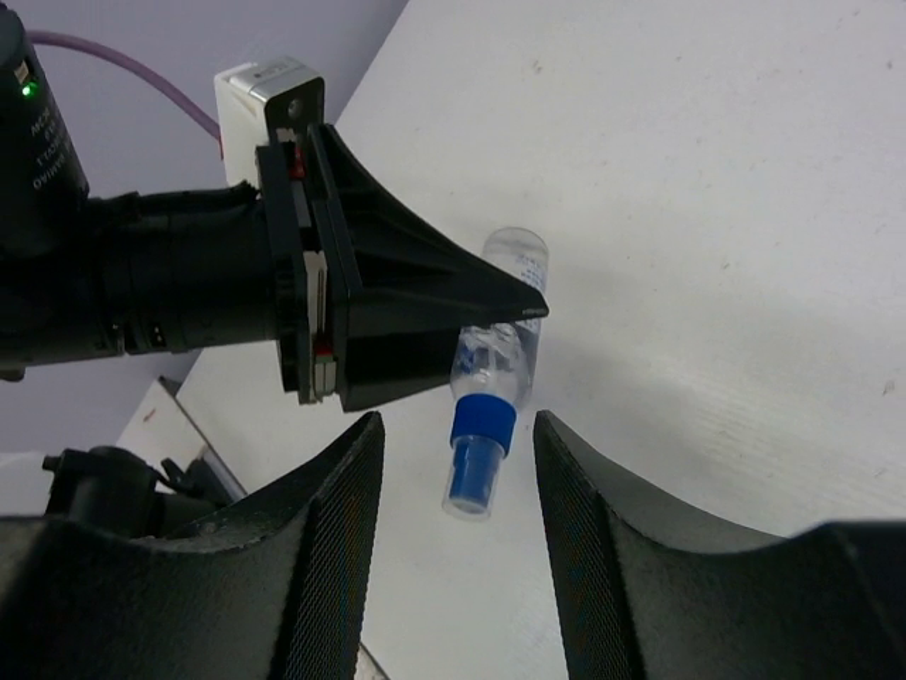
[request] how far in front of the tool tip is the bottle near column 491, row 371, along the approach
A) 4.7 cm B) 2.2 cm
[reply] A)
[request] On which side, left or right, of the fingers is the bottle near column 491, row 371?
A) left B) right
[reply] B)
